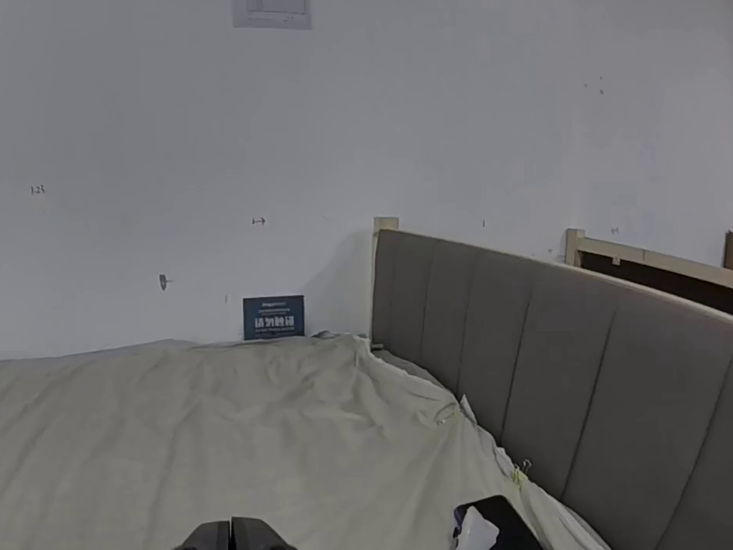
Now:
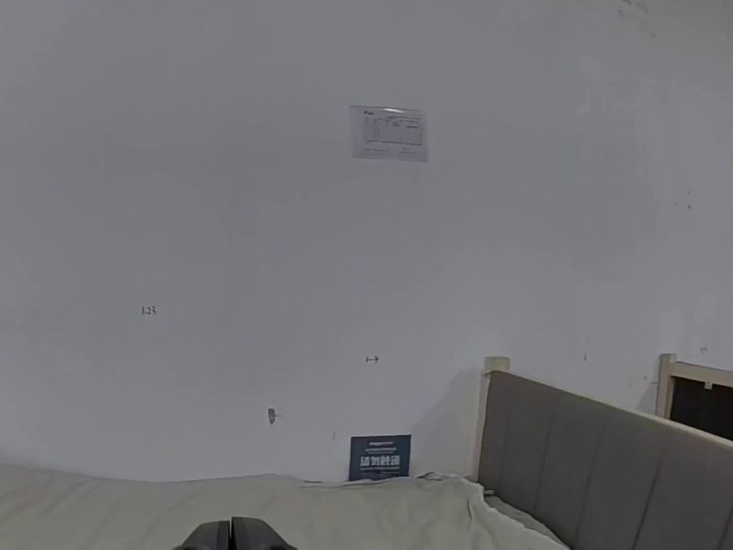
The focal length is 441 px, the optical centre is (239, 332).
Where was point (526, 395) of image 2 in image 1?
[412, 248]
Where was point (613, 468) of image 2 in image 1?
[486, 307]
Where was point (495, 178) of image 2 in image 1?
[383, 51]
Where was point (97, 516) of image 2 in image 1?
[0, 388]
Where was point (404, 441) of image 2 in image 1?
[297, 302]
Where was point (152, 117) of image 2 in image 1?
[38, 4]
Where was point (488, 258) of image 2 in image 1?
[374, 126]
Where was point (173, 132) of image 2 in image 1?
[59, 16]
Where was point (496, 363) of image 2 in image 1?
[385, 222]
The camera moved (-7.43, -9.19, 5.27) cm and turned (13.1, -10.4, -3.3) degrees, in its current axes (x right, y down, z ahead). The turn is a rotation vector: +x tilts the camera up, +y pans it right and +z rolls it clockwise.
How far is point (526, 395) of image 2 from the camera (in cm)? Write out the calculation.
Match in image 1: (412, 248)
Lens distortion: too large to triangulate
Estimated depth ≈ 84.6 cm
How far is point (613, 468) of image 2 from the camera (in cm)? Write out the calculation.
Match in image 1: (486, 307)
Lens distortion: too large to triangulate
Estimated depth ≈ 52.3 cm
